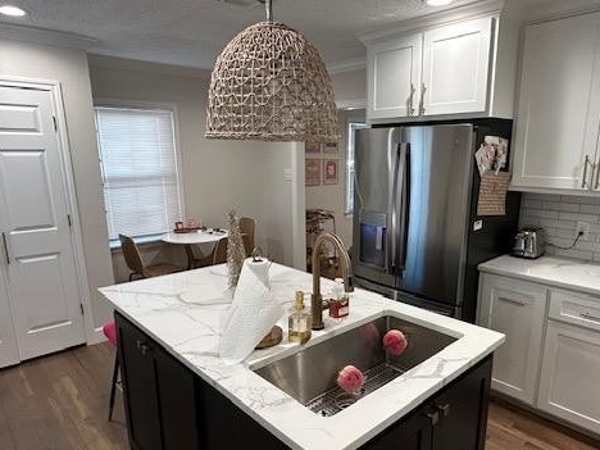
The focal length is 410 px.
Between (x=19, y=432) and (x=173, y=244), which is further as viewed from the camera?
(x=173, y=244)

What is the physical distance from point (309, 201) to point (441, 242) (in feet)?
11.0

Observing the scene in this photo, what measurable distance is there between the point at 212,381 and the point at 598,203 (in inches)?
98.0

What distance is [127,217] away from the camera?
4.39 m

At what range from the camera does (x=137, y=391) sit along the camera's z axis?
1.87 meters

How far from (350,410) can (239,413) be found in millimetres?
347

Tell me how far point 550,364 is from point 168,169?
156 inches

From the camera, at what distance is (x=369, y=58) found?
9.55 feet

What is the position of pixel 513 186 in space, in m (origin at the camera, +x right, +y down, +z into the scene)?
(1.35, -0.24, 2.48)

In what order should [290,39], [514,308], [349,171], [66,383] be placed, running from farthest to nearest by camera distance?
[349,171], [66,383], [514,308], [290,39]

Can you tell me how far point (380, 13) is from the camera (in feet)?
7.98

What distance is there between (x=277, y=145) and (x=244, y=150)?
0.50 metres

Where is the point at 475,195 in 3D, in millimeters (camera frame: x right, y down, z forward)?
(1022, -170, 2298)

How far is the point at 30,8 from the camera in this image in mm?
2524

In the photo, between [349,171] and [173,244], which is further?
[349,171]

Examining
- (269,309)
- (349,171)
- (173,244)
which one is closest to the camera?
(269,309)

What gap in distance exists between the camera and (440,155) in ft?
7.75

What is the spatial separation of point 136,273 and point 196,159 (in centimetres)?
149

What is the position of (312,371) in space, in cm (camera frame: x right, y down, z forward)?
(5, 53, 145)

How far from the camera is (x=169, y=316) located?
1.71 m

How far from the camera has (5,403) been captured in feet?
9.03

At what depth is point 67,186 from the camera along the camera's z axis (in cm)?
330
